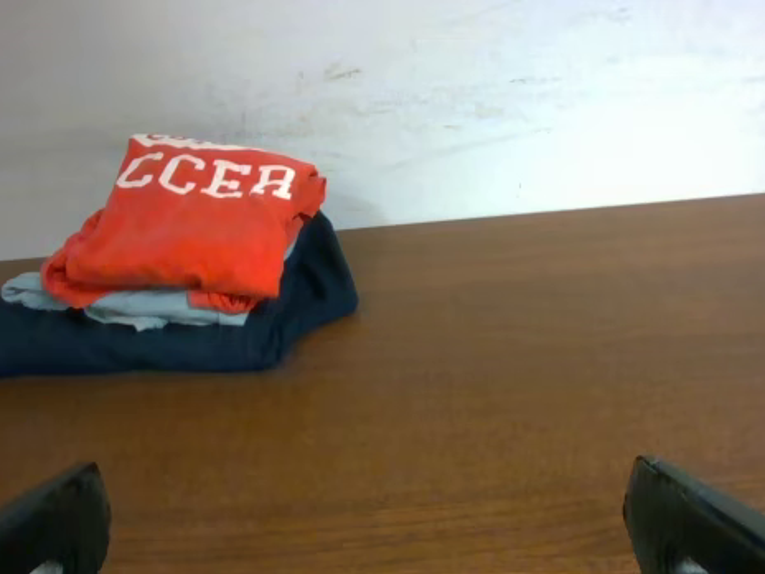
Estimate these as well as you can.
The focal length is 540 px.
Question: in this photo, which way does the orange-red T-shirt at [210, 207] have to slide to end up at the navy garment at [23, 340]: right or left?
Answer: Left

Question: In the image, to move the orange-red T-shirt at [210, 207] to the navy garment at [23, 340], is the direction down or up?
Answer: Down

